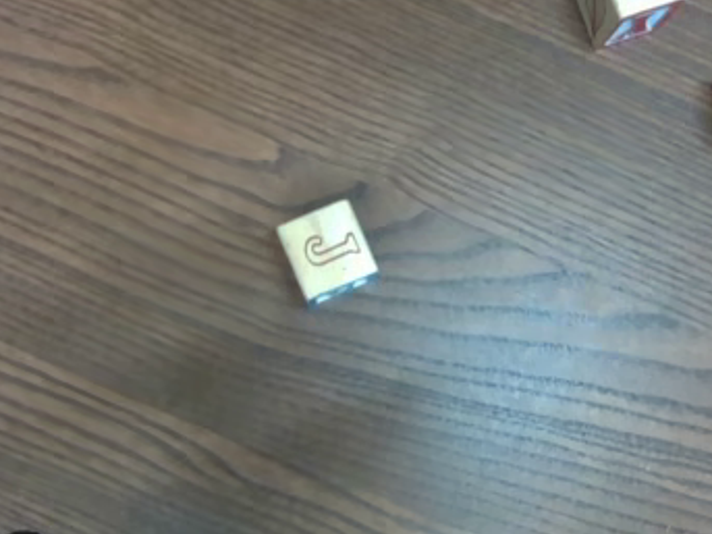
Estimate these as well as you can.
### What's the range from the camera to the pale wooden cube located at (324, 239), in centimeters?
It's 25.6 cm away.

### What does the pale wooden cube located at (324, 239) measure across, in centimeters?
I'd say 2.9 cm.

